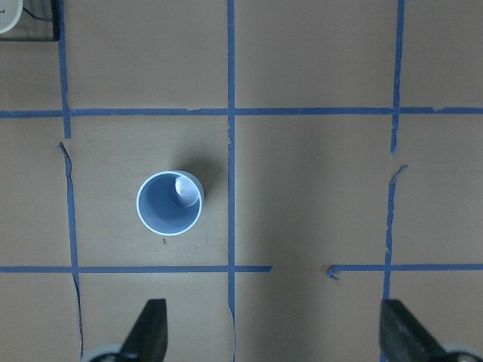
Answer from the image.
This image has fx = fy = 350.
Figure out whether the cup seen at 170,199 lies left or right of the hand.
left
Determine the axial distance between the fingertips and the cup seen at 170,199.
about 14.2 inches
